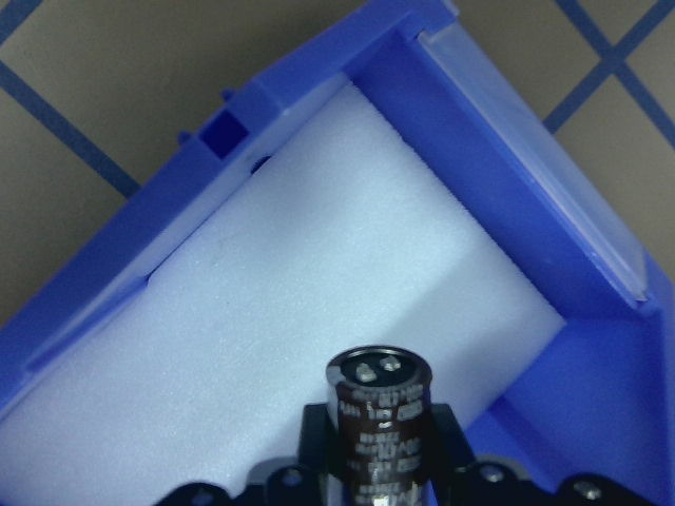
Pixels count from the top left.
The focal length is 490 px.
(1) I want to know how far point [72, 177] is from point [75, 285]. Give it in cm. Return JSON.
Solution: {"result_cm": 10.5}
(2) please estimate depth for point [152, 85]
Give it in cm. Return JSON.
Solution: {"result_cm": 25.7}
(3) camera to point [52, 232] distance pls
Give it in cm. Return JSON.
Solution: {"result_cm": 26.1}
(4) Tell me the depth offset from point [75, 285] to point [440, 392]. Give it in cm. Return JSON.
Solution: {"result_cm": 11.8}
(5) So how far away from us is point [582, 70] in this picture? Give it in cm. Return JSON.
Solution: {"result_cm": 28.9}
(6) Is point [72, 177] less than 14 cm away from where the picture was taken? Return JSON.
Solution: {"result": false}
